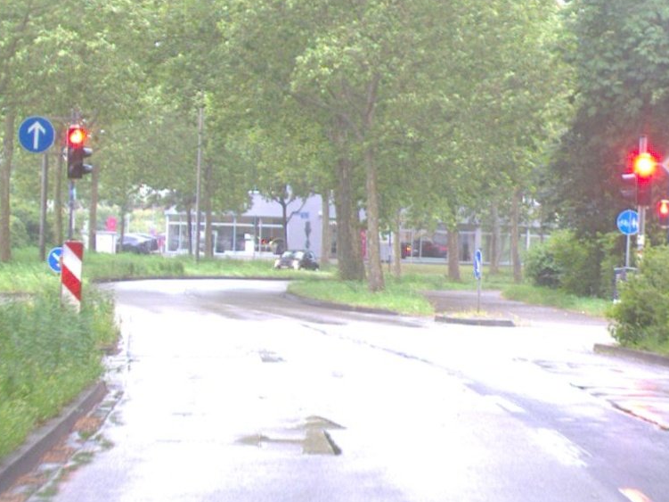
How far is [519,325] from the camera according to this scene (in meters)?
61.9

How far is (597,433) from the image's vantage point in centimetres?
2293

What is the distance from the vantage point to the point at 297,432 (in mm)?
22687

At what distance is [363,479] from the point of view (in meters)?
18.5

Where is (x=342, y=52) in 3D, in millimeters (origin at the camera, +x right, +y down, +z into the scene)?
(220, -5158, 79934)

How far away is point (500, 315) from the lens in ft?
206

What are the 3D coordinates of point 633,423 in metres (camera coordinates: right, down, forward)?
(2.43, 1.40, 24.74)

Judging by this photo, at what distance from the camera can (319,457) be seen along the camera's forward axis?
20.0 m

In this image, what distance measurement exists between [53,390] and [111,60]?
5903 cm

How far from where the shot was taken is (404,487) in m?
17.7

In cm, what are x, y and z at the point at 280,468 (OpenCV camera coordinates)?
(-34, 135, 1912)

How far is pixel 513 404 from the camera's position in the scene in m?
26.6

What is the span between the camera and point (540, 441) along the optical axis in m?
21.7
